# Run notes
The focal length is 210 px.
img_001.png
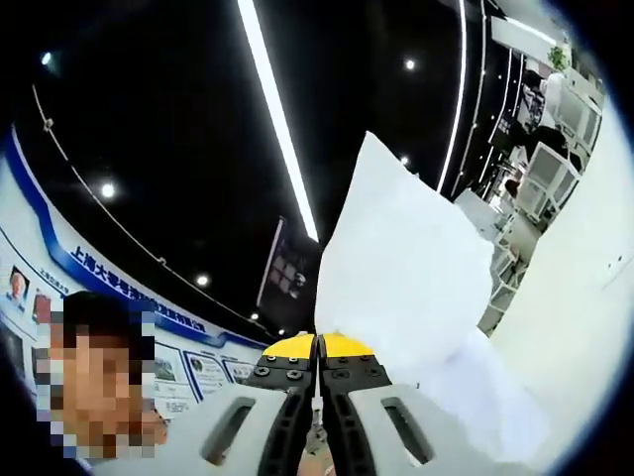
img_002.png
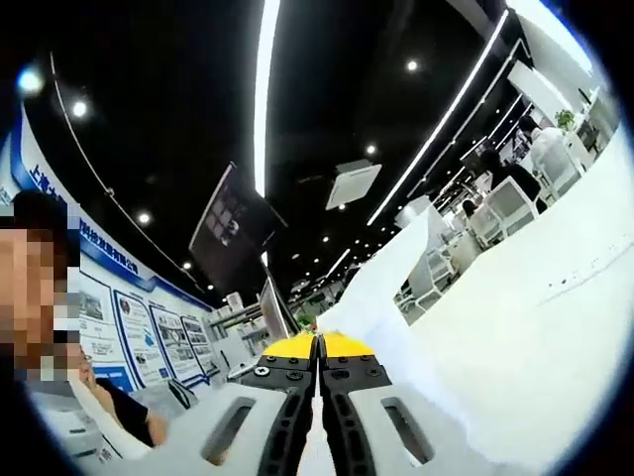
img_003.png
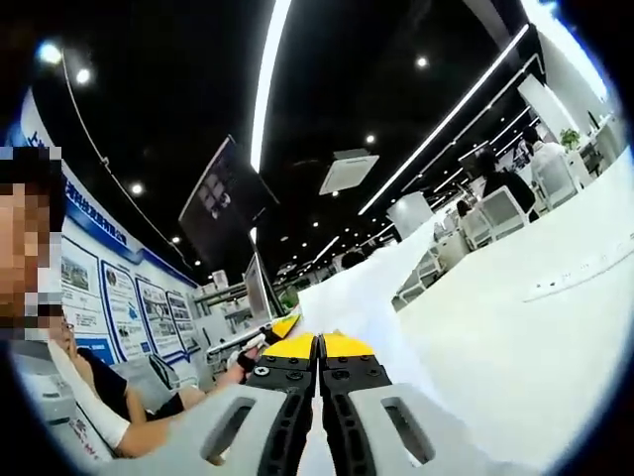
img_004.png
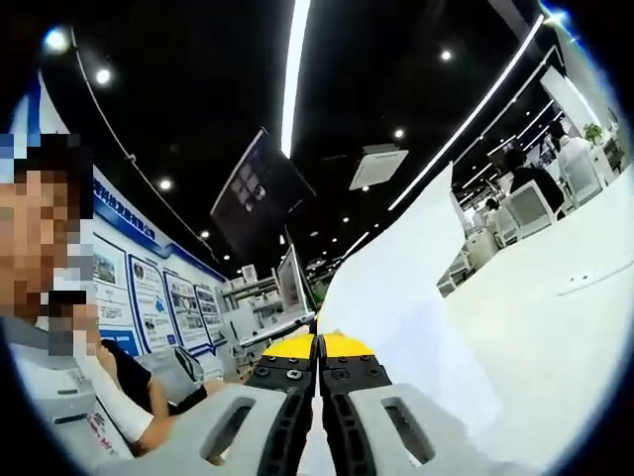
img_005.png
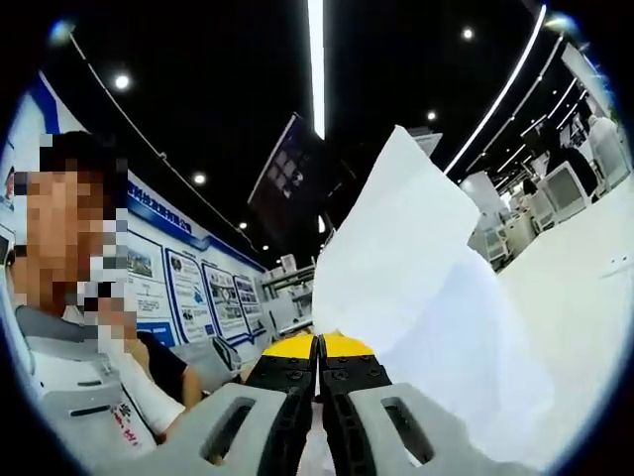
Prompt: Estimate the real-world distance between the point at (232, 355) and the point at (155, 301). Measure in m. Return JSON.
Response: {"answer_m": 1.15}

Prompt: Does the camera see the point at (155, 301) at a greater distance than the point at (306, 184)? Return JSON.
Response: {"answer": true}

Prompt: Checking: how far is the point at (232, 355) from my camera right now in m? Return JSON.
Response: {"answer_m": 2.04}

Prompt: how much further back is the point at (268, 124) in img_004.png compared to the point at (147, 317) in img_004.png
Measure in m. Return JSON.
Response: {"answer_m": 0.77}

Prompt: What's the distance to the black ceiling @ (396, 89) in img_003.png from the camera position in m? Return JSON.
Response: {"answer_m": 2.25}

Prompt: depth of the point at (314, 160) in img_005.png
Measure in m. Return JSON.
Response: {"answer_m": 0.75}

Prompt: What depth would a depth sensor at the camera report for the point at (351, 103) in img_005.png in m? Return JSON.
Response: {"answer_m": 2.21}

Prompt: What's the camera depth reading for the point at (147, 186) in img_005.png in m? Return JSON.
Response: {"answer_m": 1.67}

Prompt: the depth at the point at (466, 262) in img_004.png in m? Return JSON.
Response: {"answer_m": 2.66}

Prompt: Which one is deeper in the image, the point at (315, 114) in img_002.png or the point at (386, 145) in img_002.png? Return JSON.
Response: {"answer": "point at (386, 145) in img_002.png"}

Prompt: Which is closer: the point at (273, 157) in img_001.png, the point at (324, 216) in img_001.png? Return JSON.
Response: {"answer": "point at (273, 157) in img_001.png"}

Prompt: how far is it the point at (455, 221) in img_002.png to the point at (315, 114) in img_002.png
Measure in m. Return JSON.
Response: {"answer_m": 5.10}

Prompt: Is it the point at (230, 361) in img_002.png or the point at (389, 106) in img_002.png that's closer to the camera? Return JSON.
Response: {"answer": "point at (389, 106) in img_002.png"}

